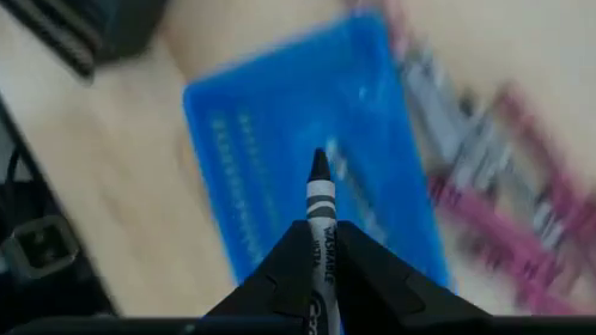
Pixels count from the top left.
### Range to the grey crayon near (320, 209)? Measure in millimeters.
The depth is 105 mm.

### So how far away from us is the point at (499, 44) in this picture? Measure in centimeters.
Approximately 19.6 cm.

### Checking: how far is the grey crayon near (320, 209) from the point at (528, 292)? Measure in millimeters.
It's about 162 mm.

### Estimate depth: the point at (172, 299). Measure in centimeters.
It's 32.4 cm away.

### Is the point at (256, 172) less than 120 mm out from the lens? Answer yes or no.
no

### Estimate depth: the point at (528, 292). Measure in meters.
0.206 m from the camera.

